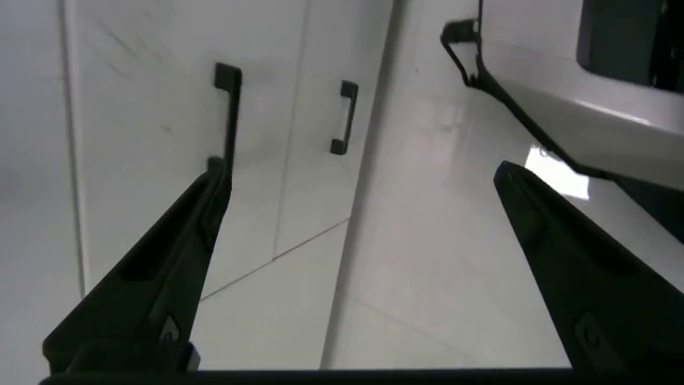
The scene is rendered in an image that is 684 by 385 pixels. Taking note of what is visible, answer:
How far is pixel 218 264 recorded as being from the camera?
350 mm

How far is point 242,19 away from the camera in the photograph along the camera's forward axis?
29.2 centimetres

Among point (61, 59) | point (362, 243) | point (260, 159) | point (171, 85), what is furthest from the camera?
point (362, 243)

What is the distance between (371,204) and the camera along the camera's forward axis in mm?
613

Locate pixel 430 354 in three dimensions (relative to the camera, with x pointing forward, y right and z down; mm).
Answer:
(732, 176, 315)

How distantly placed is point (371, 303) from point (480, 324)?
0.223 m

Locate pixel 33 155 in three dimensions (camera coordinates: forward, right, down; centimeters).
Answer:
(20.8, -18.4, -2.8)

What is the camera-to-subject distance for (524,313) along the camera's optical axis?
0.626 meters

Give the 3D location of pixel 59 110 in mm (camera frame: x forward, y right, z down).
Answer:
(211, -172, -55)

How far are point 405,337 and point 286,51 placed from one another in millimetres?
635

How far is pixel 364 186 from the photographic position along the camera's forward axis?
1.928 feet

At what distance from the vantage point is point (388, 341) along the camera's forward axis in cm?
77.7

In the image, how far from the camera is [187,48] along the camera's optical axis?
26.2cm

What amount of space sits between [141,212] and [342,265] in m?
0.411

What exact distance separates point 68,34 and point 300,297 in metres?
0.387

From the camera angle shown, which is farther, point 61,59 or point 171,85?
point 171,85

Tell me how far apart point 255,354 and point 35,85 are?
0.370 m

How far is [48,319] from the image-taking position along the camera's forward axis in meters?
0.242

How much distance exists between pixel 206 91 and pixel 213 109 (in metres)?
0.016

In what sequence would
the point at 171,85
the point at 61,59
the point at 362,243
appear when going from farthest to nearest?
the point at 362,243 → the point at 171,85 → the point at 61,59

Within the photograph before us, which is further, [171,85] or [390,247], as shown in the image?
[390,247]

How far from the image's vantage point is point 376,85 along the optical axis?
0.498 metres

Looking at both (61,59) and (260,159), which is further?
(260,159)
